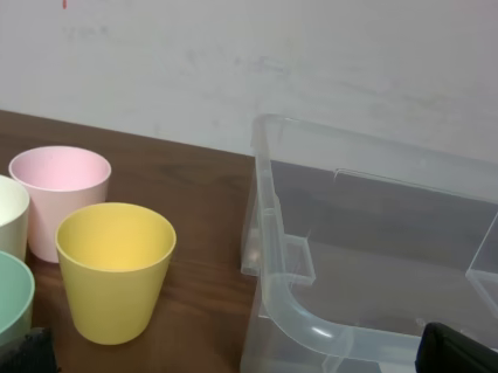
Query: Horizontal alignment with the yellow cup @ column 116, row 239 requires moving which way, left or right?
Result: left
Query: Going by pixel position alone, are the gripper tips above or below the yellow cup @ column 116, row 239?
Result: below
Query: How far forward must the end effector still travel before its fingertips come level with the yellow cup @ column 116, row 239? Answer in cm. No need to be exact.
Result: about 18 cm
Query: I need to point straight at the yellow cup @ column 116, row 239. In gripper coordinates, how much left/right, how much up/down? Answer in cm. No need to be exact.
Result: 9 cm left, 8 cm down
